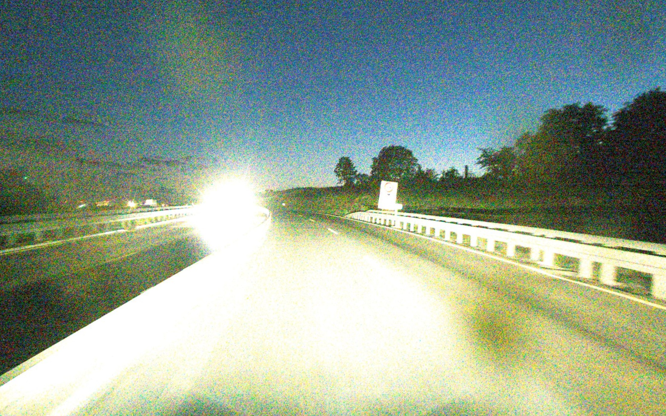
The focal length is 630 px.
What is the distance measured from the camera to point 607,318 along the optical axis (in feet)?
27.9

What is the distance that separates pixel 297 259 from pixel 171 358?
10.4m

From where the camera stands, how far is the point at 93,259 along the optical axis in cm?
1627

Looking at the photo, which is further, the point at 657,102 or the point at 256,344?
the point at 657,102

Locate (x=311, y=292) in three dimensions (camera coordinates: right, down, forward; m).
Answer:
(-0.36, 1.36, 10.57)

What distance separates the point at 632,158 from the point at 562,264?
66.6 metres

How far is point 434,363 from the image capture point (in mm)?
6042

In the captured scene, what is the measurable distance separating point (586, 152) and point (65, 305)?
76229mm

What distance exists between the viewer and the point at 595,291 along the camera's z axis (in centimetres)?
1105

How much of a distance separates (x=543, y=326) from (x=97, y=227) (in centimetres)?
2322

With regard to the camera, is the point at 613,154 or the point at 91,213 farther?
the point at 613,154

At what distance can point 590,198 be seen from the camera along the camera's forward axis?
55000mm

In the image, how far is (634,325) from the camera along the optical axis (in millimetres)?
7999

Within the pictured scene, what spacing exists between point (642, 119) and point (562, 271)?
66.7m

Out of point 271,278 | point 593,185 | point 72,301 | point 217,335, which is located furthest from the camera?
point 593,185

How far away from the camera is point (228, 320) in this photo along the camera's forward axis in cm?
803

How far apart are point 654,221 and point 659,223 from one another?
1.16m

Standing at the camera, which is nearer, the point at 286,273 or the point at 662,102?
the point at 286,273

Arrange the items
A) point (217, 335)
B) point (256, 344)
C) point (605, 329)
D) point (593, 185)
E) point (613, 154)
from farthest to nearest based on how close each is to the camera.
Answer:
point (613, 154), point (593, 185), point (605, 329), point (217, 335), point (256, 344)

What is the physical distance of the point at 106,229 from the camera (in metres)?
29.9

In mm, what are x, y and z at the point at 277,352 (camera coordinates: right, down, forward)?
(-561, 1401, 6378)

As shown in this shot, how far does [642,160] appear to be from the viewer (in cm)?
7526

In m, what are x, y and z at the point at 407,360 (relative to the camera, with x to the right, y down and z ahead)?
(0.73, 1.42, 6.16)
